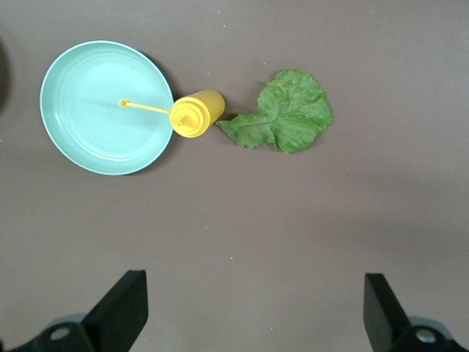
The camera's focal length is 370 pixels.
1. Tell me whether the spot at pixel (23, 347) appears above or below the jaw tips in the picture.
Below
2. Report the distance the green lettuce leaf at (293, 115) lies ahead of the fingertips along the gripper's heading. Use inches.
15.8 in
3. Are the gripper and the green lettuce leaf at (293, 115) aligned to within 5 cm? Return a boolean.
False
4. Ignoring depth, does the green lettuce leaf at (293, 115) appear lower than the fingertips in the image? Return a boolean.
False
